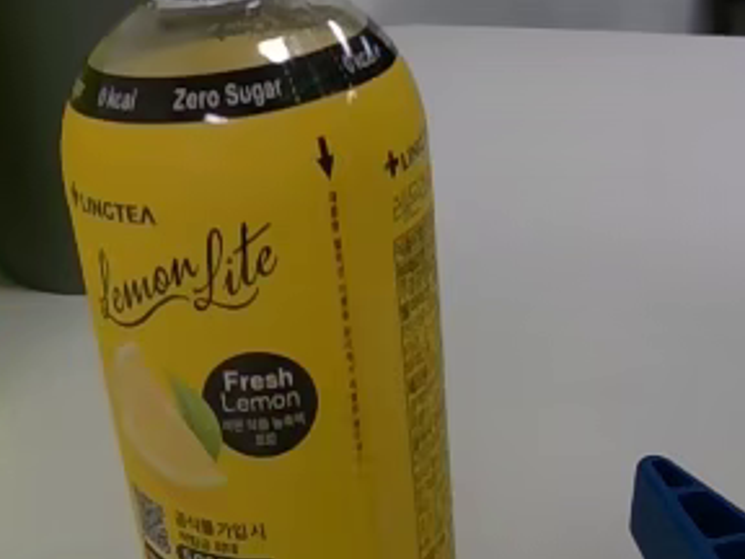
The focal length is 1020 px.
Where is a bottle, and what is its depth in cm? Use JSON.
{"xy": [249, 197], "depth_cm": 15.0}
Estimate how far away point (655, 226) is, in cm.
47.0
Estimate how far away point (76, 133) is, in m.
0.162
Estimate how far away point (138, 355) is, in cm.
16.7
